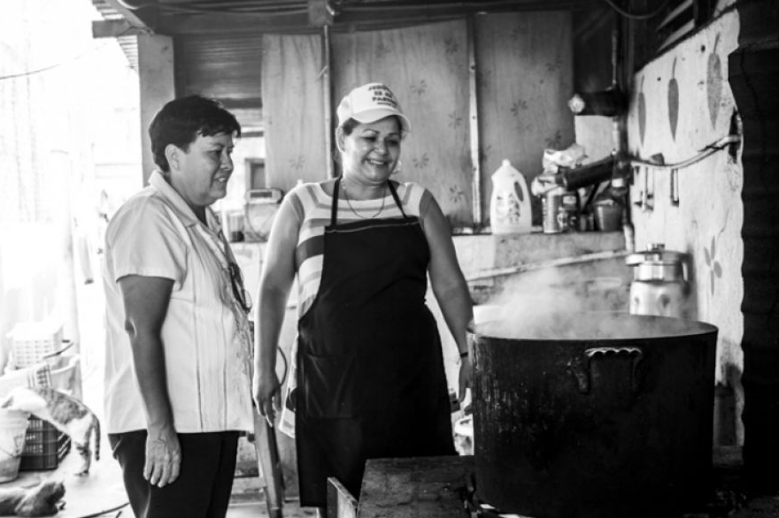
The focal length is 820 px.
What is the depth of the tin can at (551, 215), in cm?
573.0
